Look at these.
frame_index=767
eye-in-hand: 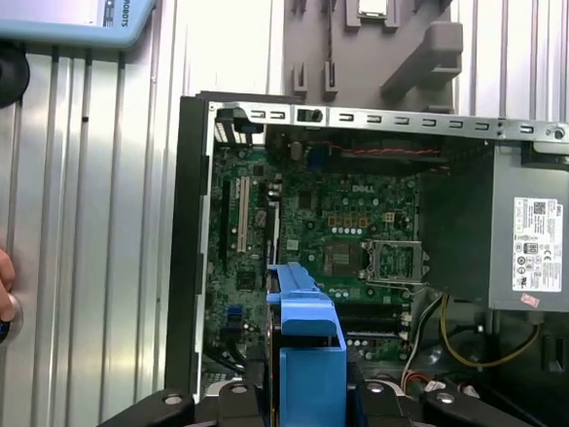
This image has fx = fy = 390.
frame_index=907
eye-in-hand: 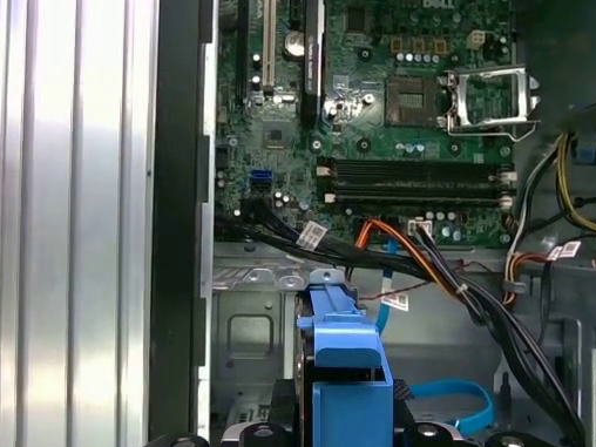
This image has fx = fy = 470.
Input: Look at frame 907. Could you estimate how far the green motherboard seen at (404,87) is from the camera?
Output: About 37.7 cm
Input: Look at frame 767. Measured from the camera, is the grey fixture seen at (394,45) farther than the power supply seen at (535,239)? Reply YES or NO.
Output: YES
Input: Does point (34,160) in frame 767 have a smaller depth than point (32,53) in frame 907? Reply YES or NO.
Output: NO
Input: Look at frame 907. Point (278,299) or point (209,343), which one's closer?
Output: Point (209,343)
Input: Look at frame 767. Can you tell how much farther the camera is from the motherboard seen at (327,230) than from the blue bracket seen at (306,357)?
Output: About 33.2 cm
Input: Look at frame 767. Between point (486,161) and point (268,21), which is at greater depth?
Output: Point (268,21)
